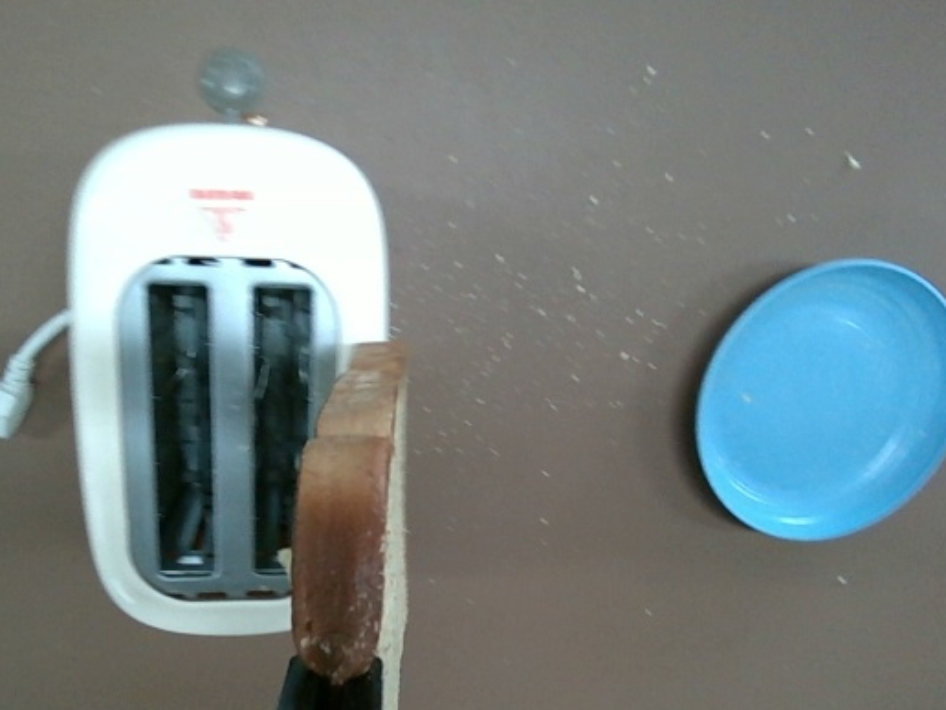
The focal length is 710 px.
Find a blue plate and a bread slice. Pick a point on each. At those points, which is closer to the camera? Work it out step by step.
Blue plate: pixel (831, 384), depth ≈ 49.7 cm
Bread slice: pixel (349, 599), depth ≈ 14.4 cm
Compare the depths: 14.4 < 49.7
Closer to the camera: bread slice
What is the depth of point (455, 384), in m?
0.472
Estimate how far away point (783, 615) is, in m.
0.554
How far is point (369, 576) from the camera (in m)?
0.145
